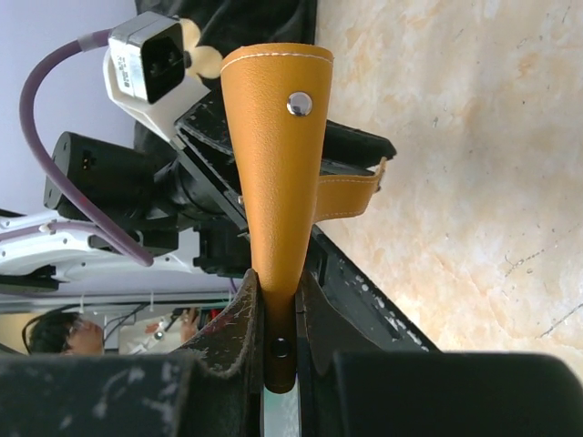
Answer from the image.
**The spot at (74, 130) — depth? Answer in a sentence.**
The estimated depth of the spot at (74, 130) from the camera is 72.6 centimeters.

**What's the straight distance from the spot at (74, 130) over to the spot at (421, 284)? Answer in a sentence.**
Measured point to point, the spot at (74, 130) and the spot at (421, 284) are 68.1 centimeters apart.

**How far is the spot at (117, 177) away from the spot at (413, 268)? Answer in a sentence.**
The distance separating the spot at (117, 177) and the spot at (413, 268) is roughly 24.8 centimeters.

